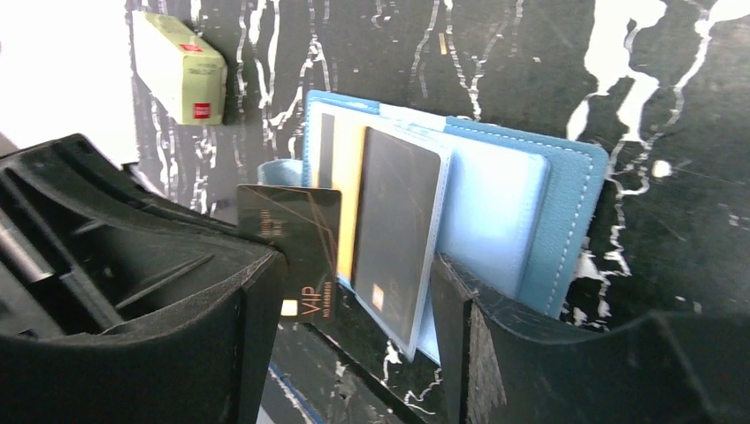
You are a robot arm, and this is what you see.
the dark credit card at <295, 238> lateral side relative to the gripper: left
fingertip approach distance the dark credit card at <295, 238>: 0.038 m
